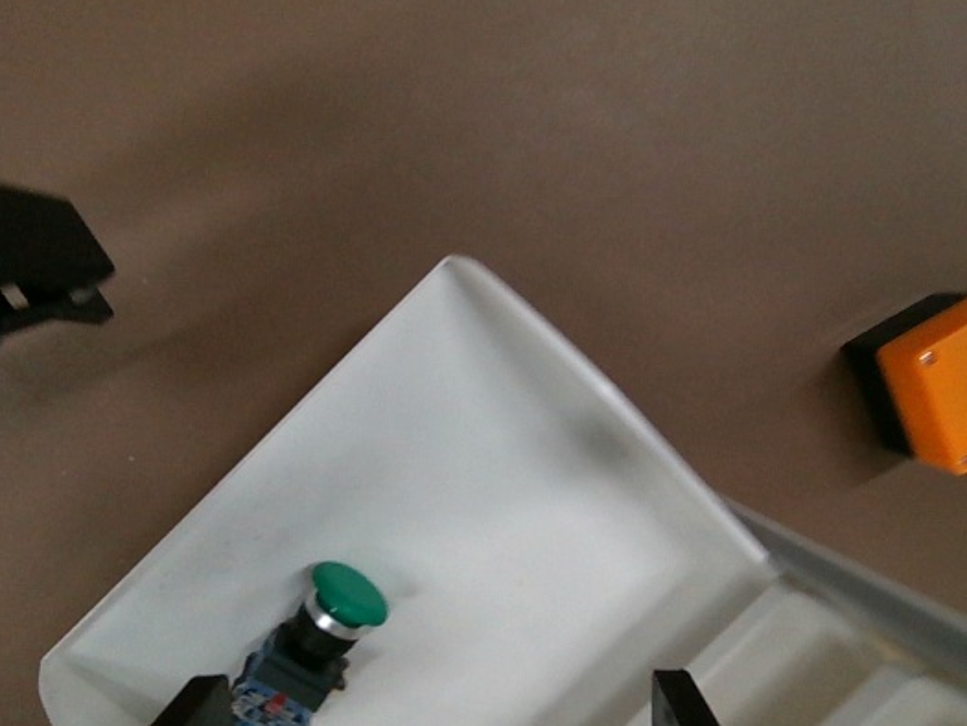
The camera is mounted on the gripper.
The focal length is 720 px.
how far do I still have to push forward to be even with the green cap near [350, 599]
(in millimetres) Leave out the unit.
143
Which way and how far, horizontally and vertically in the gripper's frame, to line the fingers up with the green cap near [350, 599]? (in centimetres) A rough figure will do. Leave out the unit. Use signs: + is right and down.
[-5, 3]
